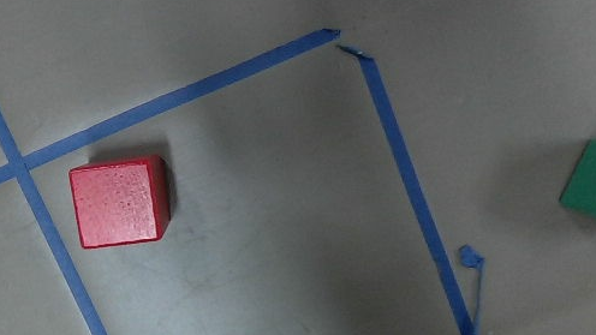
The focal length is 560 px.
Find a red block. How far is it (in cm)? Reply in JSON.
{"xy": [120, 196], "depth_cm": 32.8}
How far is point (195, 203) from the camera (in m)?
0.378
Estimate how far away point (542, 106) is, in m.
0.368
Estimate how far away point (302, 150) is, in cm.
37.3
